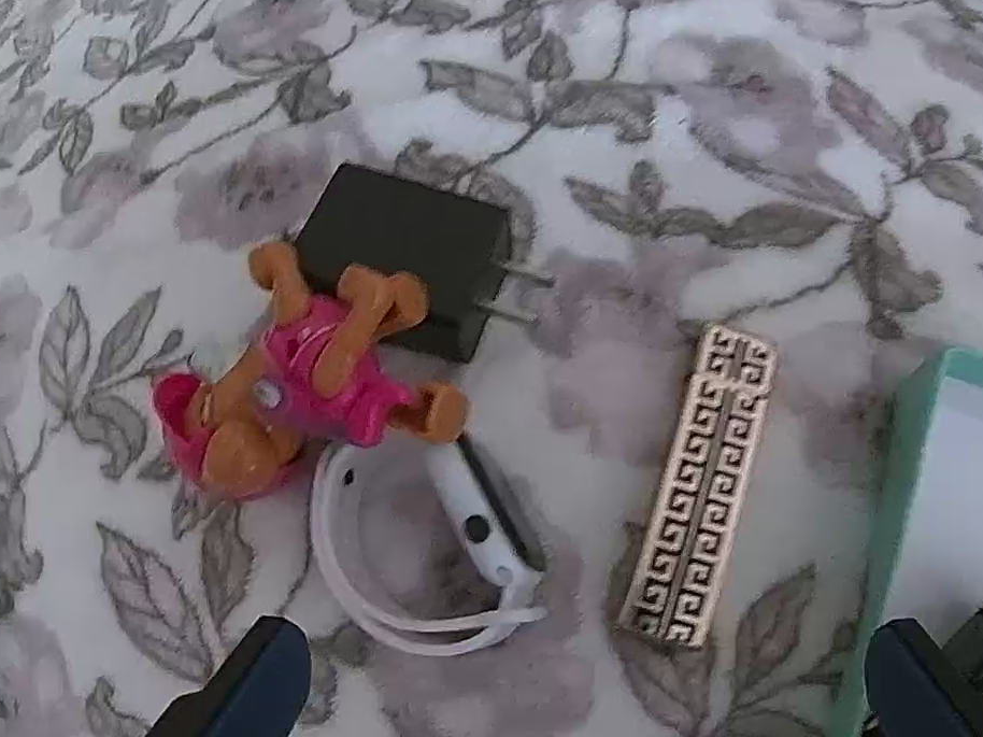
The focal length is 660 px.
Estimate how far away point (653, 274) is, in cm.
18.5
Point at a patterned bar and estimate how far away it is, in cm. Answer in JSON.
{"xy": [684, 552], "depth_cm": 14.8}
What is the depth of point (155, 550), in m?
0.158
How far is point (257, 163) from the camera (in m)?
0.194
